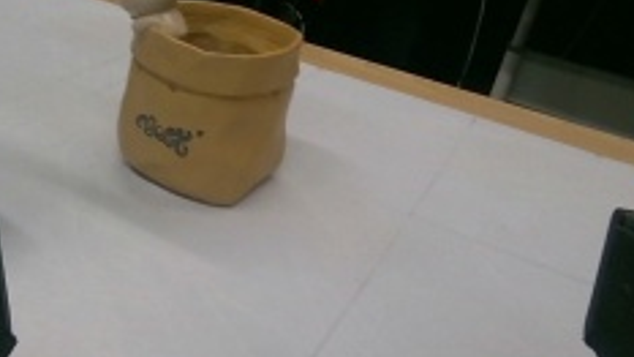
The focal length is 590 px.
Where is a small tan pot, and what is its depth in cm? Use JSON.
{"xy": [210, 77], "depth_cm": 25.0}
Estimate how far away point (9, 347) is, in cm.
8.9
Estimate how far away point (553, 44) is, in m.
1.522
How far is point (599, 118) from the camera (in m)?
1.534
